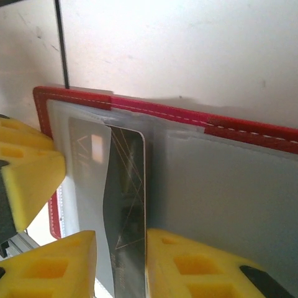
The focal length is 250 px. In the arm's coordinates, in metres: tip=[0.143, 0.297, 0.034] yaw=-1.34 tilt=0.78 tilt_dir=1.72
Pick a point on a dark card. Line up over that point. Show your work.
Dark card: at (128, 180)
Where the gripper would land: (137, 228)
Offset right in the picture ≈ -0.006 m
Offset up in the picture ≈ 0.020 m
Picture right, in the arm's axes = (cos(yaw), sin(yaw)) = (cos(-1.34), sin(-1.34)) = (0.229, -0.973)
Picture up, in the arm's axes = (-sin(yaw), cos(yaw)) = (0.973, 0.229)
Move = offset right × picture right + offset up × picture up = -0.006 × (0.229, -0.973) + 0.020 × (0.973, 0.229) = (0.018, 0.010) m
Target = tip + move = (0.143, 0.297) + (0.018, 0.010) = (0.161, 0.307) m
Length of the move = √(0.018² + 0.010²) = 0.021 m
Lined up before moving (within 0.02 m)? 0.021 ≥ 0.02, so no
